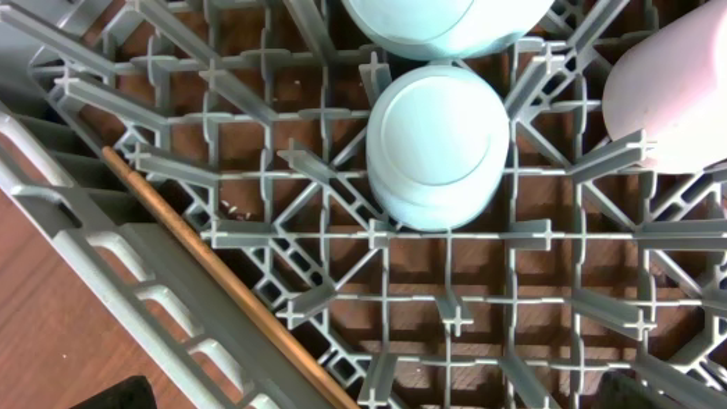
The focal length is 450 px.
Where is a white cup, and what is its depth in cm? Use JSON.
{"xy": [438, 137], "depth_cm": 17.8}
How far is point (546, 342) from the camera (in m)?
0.281
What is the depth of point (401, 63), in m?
0.266
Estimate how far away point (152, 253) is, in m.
0.256
